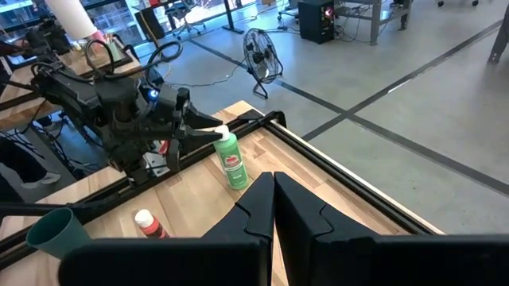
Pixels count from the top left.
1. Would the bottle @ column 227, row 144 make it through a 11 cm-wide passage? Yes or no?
Yes
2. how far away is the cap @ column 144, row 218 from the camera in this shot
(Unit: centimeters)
47.1 cm
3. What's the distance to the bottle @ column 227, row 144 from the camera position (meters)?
0.529 m
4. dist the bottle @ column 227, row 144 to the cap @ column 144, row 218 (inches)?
8.1 in
